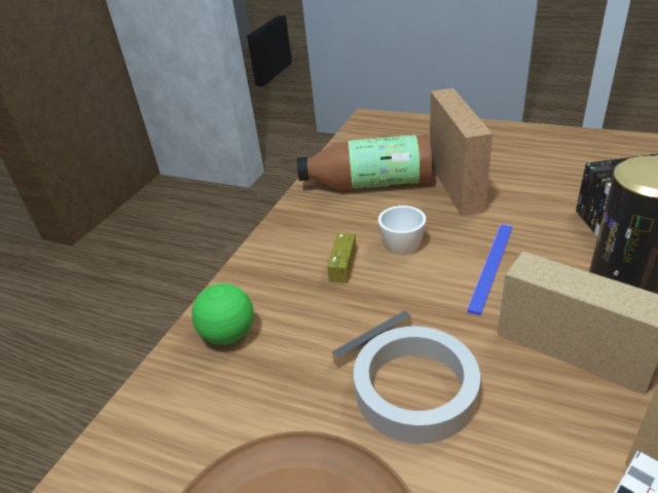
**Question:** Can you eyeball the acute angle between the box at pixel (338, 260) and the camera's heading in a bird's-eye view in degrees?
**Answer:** 15 deg

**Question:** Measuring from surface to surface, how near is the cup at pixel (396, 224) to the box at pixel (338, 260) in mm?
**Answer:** 27 mm

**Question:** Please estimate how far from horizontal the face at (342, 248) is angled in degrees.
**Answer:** 0 deg

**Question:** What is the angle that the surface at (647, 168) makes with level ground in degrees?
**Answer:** 0 deg

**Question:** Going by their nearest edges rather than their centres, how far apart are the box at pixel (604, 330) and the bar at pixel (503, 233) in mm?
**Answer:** 23 mm

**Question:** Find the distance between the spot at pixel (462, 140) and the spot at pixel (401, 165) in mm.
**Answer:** 95 mm

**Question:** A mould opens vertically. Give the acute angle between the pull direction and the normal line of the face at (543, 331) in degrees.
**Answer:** 90 deg

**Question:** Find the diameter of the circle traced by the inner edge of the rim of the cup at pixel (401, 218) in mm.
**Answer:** 45 mm

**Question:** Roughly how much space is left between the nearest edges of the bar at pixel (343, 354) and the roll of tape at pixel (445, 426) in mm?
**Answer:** 9 mm

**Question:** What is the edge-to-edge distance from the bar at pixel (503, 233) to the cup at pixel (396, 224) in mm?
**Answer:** 71 mm

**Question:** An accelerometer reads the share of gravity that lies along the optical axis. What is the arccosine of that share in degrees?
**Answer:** 53 deg

